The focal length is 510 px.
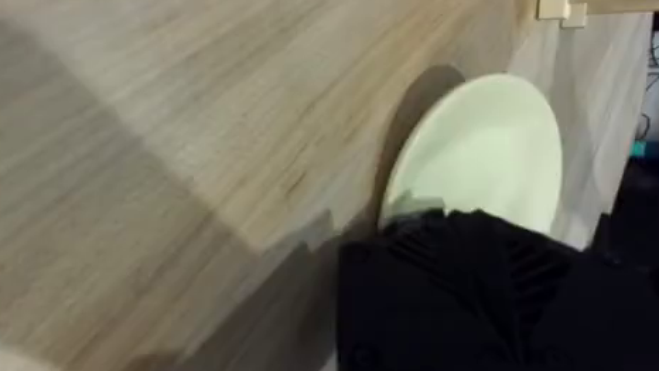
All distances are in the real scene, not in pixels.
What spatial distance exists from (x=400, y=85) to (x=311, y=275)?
79mm

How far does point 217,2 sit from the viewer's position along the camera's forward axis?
0.116 metres

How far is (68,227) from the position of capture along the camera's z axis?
0.096 meters

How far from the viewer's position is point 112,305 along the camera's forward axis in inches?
4.16

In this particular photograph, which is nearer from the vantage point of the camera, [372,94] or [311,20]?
[311,20]

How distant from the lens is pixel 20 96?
85 mm

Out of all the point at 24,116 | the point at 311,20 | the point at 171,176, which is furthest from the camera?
the point at 311,20

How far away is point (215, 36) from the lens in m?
0.117

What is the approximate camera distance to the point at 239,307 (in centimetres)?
13.7

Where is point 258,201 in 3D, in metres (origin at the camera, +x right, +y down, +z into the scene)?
(-0.019, 0.004, 0.137)

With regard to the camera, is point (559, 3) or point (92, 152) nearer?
point (92, 152)

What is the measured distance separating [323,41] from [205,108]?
4.8cm

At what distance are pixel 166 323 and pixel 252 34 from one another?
72 millimetres

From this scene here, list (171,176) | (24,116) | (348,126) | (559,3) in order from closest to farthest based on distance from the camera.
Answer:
(24,116)
(171,176)
(348,126)
(559,3)

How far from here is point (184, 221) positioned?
0.386 ft

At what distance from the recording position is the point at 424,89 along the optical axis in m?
0.199

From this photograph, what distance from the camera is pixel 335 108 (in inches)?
6.30

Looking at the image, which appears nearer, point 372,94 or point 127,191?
point 127,191

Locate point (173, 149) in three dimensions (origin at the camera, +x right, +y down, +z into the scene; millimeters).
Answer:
(-34, -8, 112)

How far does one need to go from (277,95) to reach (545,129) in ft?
0.436

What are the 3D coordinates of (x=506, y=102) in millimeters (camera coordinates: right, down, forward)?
(71, -33, 206)

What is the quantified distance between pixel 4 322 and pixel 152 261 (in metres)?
0.030

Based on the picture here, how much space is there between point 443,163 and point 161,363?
0.411 ft
